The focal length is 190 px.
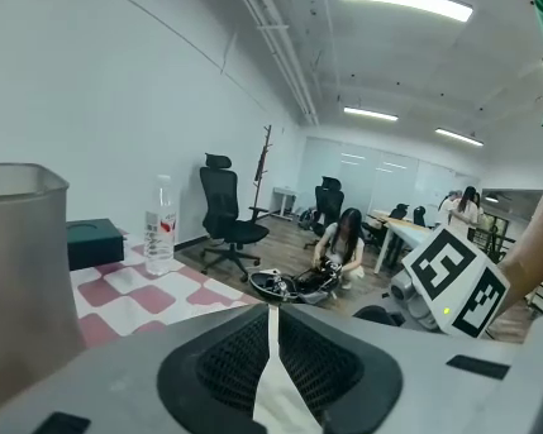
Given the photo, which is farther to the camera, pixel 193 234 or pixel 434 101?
pixel 434 101

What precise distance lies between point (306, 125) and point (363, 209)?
2838 mm

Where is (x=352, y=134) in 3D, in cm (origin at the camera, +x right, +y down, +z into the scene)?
(220.2, -223.5, 470.3)

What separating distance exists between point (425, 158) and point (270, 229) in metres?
4.495

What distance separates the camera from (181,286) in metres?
0.390

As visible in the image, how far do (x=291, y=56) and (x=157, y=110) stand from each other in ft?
6.459

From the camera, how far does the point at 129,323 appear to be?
254mm

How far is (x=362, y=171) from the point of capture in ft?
15.457

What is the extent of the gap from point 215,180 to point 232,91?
48.65 inches

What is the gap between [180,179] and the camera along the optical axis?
71.56 inches

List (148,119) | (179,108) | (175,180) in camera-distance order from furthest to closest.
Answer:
1. (175,180)
2. (179,108)
3. (148,119)

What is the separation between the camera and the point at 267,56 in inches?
100.98

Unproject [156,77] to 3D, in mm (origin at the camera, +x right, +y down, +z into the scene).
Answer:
(-933, -1117, 1191)

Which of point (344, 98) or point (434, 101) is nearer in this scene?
point (434, 101)

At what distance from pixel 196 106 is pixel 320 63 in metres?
3.215

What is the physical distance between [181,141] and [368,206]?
4.652 metres

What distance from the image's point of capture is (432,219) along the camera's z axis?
4126 millimetres

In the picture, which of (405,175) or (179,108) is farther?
(405,175)

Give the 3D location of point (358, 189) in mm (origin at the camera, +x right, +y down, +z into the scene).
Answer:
(2329, -738, 4794)

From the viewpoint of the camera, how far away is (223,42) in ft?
5.464

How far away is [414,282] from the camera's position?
0.523 ft

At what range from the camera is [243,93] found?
234.9cm

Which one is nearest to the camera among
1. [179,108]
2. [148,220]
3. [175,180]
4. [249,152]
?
[148,220]
